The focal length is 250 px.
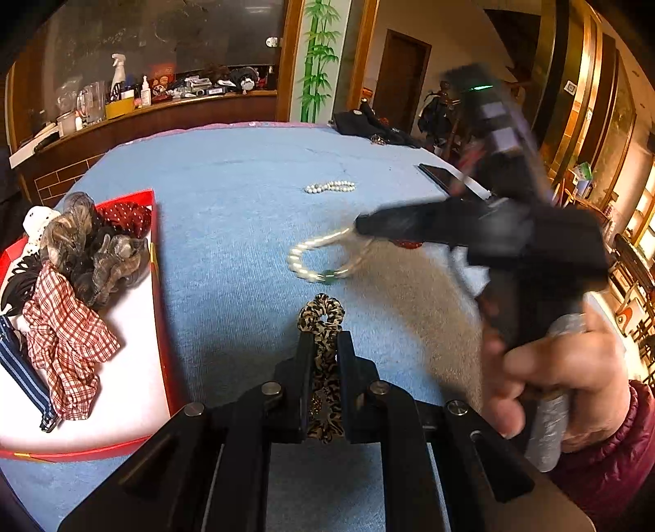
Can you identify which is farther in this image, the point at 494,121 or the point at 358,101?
the point at 358,101

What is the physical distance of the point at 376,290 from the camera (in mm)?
210

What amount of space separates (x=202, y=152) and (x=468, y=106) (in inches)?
18.18

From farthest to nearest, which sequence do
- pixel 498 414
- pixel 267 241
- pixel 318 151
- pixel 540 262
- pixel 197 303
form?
1. pixel 318 151
2. pixel 267 241
3. pixel 197 303
4. pixel 498 414
5. pixel 540 262

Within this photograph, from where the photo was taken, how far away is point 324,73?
2.483 feet

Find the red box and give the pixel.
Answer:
(158, 287)

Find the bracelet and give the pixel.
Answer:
(315, 256)

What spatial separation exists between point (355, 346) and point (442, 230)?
107 millimetres

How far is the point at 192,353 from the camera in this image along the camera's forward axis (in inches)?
5.70

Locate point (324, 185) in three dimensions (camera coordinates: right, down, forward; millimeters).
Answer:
(-1, -119, 327)

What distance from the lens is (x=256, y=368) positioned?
147 mm

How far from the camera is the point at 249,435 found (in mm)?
56

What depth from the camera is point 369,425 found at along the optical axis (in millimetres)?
67

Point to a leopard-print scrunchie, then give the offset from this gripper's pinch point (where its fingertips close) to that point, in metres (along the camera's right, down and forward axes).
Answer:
(322,323), offset (-0.001, -0.009, -0.001)

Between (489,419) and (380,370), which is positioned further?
(380,370)

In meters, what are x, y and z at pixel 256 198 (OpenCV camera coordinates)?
(-0.085, -0.093, 0.292)

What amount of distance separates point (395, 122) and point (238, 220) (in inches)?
197.73

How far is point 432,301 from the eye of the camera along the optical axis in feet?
0.686

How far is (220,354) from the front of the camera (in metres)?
0.149

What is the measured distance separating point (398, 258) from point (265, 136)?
17.38 inches
